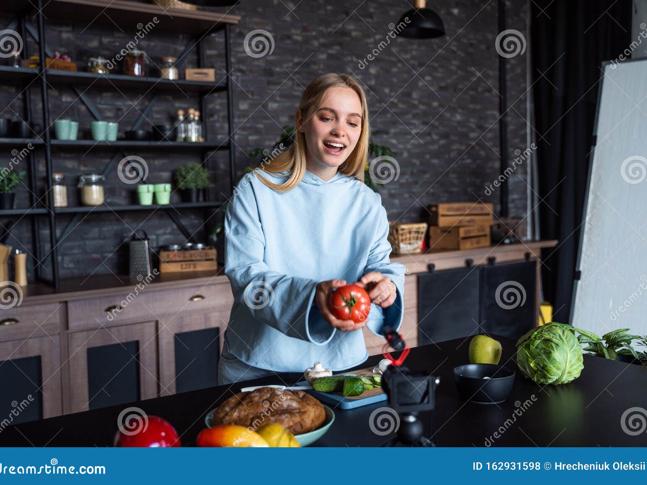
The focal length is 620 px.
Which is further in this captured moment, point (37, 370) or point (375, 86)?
point (375, 86)

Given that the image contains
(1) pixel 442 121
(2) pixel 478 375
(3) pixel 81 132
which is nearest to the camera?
(2) pixel 478 375

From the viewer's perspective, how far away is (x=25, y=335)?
283cm

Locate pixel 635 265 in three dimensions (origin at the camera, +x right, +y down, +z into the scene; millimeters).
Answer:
(2008, 151, 3997)

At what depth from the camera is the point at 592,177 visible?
4.30 meters

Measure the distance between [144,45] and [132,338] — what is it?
5.76 feet

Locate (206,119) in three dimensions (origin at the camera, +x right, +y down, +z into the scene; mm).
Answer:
(-741, -778, 3908)

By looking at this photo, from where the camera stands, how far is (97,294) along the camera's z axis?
119 inches

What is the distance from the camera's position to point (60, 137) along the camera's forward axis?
3.28 m

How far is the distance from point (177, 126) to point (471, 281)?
7.25 feet

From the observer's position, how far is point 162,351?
10.4ft

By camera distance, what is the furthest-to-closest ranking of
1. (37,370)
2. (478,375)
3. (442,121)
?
1. (442,121)
2. (37,370)
3. (478,375)

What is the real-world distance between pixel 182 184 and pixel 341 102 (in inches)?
89.1

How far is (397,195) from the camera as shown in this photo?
4.77m

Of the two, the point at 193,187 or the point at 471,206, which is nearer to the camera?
the point at 193,187

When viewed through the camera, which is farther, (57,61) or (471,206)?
(471,206)

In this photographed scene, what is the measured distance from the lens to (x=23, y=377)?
284 centimetres

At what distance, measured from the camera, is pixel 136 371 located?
3.14m

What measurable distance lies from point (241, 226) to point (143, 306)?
165 cm

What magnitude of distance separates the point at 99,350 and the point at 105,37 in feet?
5.93

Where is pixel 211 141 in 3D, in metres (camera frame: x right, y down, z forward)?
(-0.71, -0.64, 3.92)

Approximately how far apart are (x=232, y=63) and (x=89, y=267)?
1591mm

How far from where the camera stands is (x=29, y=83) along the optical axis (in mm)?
3289
